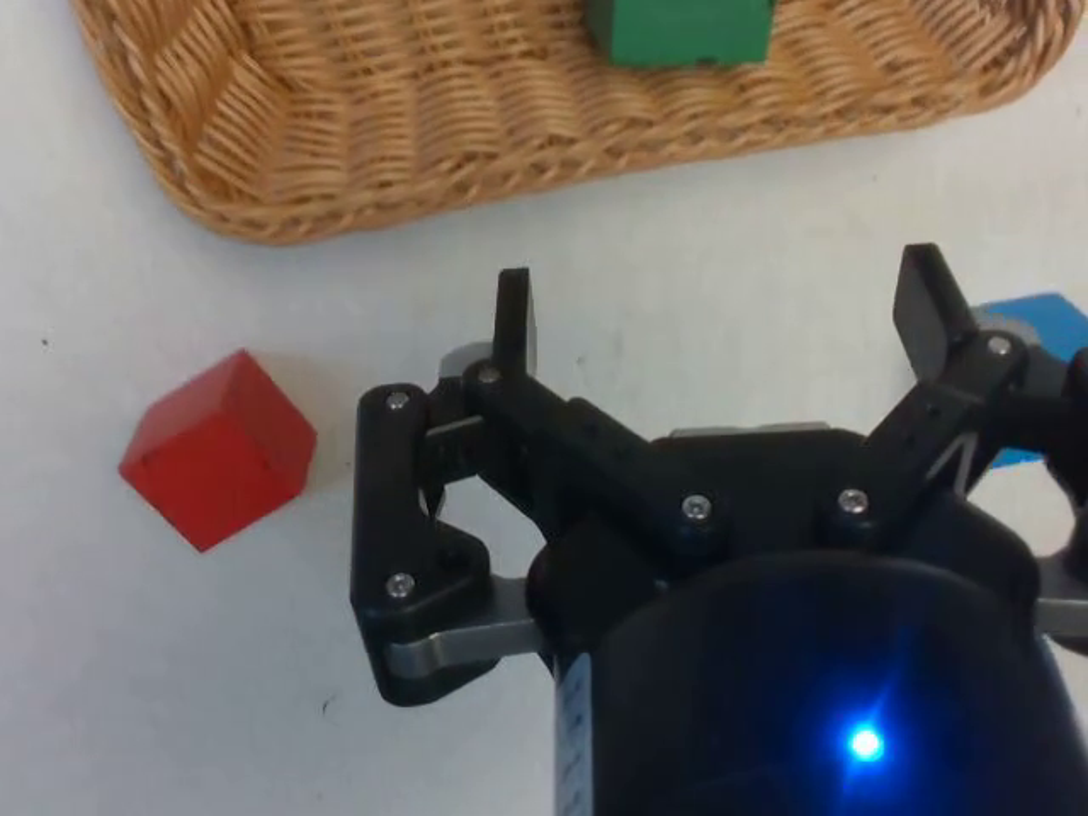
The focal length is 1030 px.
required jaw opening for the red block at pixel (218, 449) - 6.7 cm
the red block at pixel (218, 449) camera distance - 38.7 cm
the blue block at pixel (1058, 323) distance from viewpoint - 41.4 cm
